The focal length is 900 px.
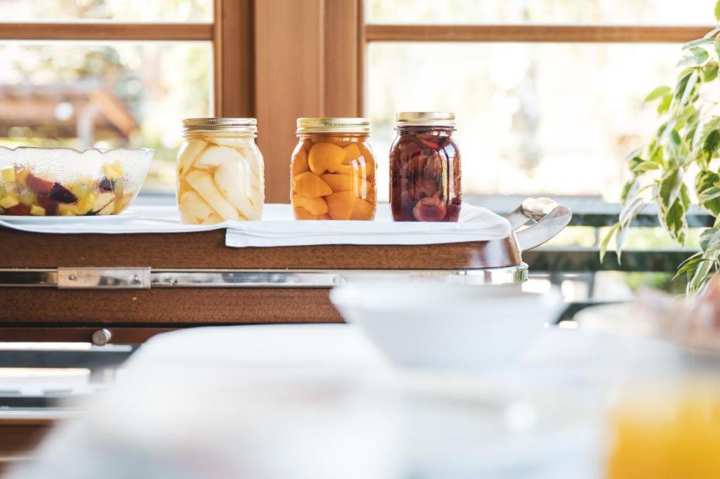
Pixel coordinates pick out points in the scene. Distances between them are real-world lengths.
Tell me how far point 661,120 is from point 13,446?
132 cm

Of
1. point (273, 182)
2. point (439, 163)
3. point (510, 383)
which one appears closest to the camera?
point (510, 383)

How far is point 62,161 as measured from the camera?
1.19 meters

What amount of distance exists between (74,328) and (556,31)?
1.11 m

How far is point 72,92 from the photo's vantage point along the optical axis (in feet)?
6.02

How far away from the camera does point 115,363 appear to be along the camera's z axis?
1137mm

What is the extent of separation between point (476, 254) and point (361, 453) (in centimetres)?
72

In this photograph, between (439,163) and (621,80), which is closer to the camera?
(439,163)

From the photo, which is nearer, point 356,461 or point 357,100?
point 356,461

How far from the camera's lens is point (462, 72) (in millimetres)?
1793

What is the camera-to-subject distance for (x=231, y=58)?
68.9 inches

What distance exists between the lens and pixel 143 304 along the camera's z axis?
3.64ft

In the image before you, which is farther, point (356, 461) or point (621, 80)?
point (621, 80)

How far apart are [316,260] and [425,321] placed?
2.02 feet

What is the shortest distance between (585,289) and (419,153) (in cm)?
74

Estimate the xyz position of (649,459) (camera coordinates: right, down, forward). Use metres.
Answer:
(0.11, 0.08, 0.33)

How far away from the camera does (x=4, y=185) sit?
1185mm

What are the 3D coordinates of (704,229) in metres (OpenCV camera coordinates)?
(0.54, -0.01, 1.39)

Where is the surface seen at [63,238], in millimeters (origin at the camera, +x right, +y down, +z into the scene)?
(-357, -2, 1101)

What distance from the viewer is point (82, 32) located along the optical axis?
178 centimetres

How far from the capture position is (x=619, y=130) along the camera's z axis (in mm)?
1808

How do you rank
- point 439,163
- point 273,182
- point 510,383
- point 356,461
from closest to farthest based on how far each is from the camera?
point 356,461 < point 510,383 < point 439,163 < point 273,182

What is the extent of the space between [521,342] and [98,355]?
0.75 m
